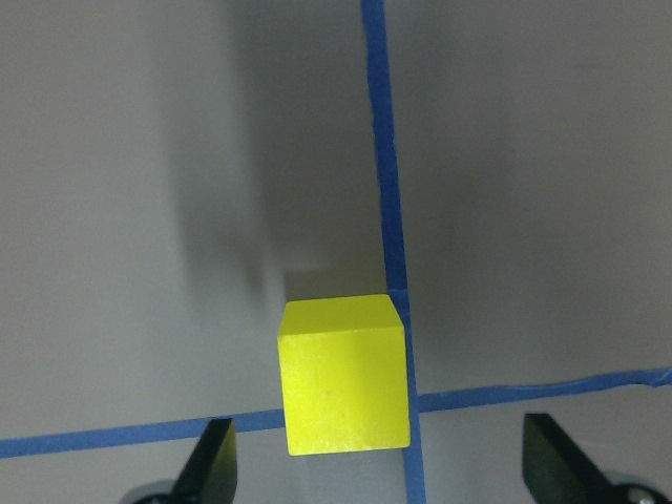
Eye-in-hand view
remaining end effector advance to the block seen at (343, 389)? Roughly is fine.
It's 32 millimeters.

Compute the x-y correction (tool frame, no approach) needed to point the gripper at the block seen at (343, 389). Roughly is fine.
Go 11 millimeters left and 1 millimeter up.

